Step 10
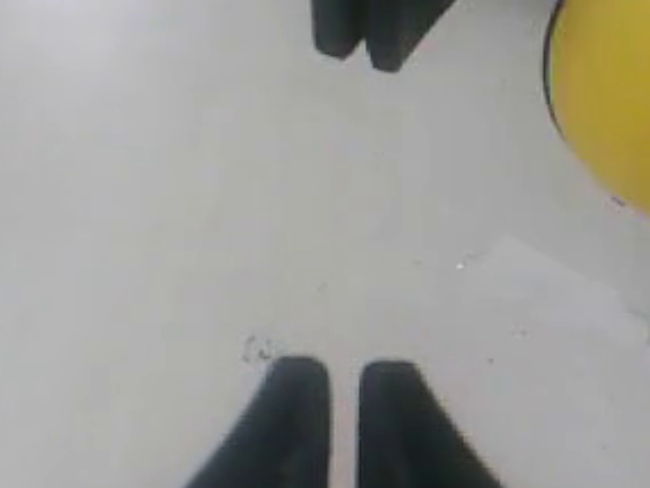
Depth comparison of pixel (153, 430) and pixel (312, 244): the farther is pixel (312, 244).
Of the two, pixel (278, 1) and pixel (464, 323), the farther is pixel (278, 1).
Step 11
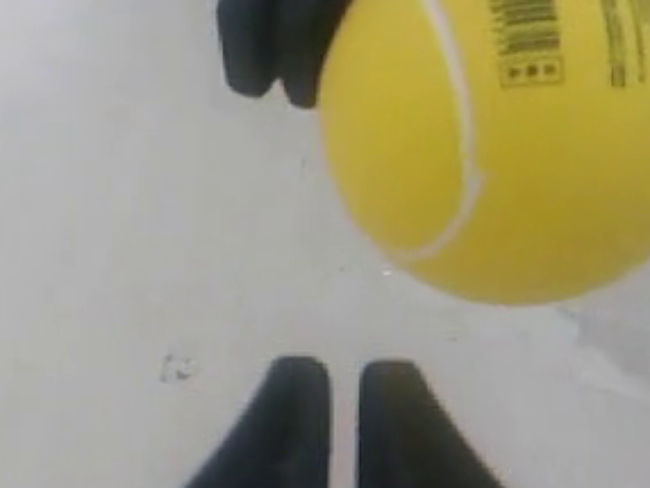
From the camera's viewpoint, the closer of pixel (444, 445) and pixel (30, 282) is pixel (444, 445).
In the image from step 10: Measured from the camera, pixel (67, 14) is 0.44 m away.
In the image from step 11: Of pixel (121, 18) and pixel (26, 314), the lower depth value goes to pixel (26, 314).
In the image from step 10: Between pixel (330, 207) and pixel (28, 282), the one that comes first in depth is pixel (28, 282).
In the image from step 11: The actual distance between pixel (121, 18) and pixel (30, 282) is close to 0.15 m.
